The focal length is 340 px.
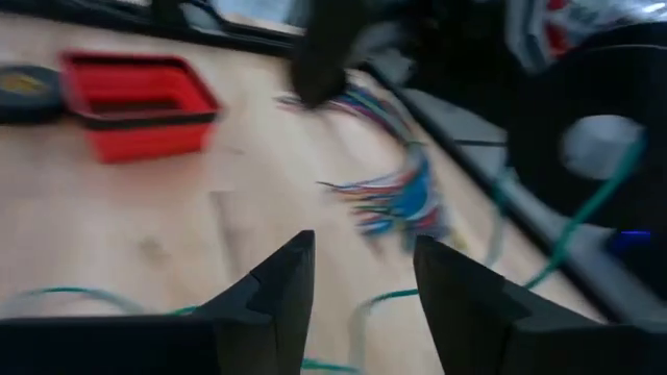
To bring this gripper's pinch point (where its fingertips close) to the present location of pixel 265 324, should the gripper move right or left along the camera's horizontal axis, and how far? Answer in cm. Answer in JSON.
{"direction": "left", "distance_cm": 2.2}

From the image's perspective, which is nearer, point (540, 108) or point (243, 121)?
point (540, 108)

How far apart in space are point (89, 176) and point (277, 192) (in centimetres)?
15.7

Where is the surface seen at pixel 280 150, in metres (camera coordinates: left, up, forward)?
(0.062, 0.045, 0.387)

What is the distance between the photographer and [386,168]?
43.5 cm

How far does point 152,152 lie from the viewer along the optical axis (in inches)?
11.99

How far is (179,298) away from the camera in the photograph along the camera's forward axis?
225 mm

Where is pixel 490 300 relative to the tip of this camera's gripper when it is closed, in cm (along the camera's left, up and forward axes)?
(-1.9, -0.3, -4.5)

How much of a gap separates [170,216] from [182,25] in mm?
364

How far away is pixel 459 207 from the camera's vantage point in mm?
425

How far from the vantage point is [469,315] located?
71 millimetres

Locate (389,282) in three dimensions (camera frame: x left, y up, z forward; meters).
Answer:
(-0.047, -0.082, 0.296)

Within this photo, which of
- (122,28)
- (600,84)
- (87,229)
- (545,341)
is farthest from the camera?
(122,28)

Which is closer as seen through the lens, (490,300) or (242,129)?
(490,300)

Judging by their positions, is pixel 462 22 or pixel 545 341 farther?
pixel 462 22

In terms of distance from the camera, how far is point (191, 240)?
0.26 m

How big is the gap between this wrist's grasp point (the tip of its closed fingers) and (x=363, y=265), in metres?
0.20

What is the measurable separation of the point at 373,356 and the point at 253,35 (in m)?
0.54

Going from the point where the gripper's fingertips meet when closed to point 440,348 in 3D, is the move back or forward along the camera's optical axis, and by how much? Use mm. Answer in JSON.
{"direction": "back", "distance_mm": 24}

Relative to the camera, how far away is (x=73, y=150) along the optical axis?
286 mm

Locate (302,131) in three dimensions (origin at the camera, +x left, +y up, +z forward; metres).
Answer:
(0.042, 0.074, 0.434)

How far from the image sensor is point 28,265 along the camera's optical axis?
208 millimetres

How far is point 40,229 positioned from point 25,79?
0.17m

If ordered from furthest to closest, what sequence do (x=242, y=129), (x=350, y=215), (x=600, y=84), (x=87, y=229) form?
(x=242, y=129)
(x=350, y=215)
(x=87, y=229)
(x=600, y=84)

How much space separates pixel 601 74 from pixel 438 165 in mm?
388

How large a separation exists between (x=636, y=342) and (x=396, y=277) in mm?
274

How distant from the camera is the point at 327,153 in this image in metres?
0.41
